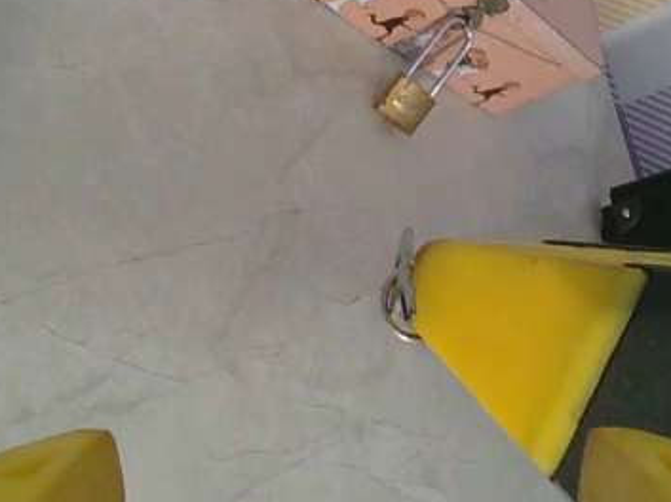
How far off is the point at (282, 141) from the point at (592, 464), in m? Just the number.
0.293

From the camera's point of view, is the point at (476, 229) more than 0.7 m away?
Nope

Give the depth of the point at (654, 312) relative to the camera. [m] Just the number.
0.110

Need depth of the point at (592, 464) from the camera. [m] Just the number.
0.092

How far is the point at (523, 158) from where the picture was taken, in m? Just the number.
0.558

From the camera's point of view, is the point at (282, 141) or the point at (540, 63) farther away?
point at (540, 63)

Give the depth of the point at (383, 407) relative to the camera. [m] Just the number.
0.371

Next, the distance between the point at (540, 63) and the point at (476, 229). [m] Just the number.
0.115

